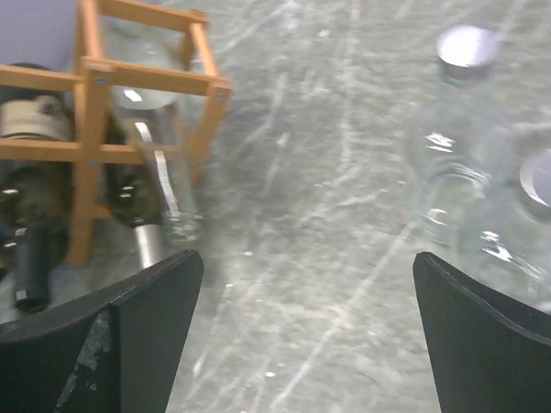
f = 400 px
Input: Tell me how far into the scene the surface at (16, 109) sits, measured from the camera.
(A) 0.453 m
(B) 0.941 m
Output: (A)
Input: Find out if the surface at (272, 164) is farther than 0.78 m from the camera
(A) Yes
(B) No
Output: (B)
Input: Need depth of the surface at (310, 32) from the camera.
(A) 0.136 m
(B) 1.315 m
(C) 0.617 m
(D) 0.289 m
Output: (C)
